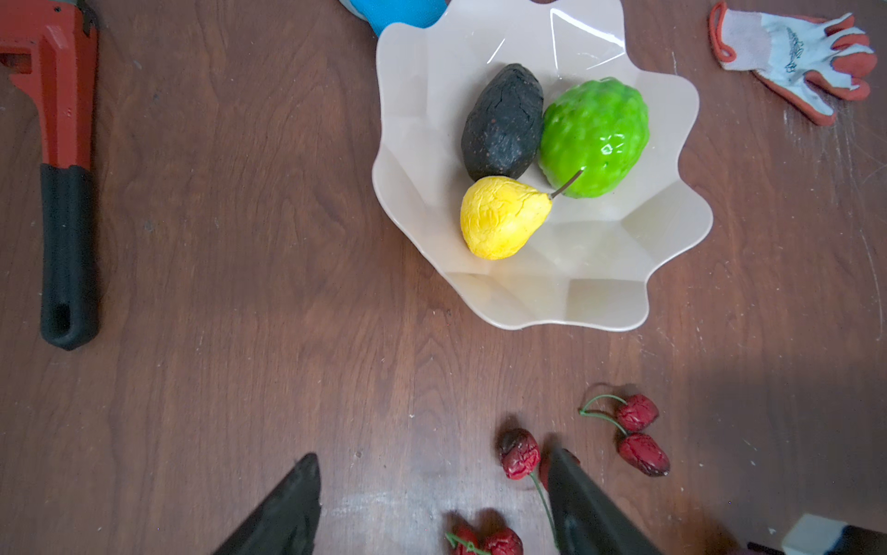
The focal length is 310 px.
- In camera terms, the target is the green knobbly ball at [596, 132]: what left/right, up/down and forward/back move should the dark avocado at [503, 124] make to get there?
- Right: 0.06 m, down: 0.01 m and back: 0.00 m
- Please indicate whether the gripper jaws are to the right or left of the yellow pear in the image.
- Left
- Vertical direction only, in the image: which way is the dark avocado from the yellow pear, up or down?
- Up
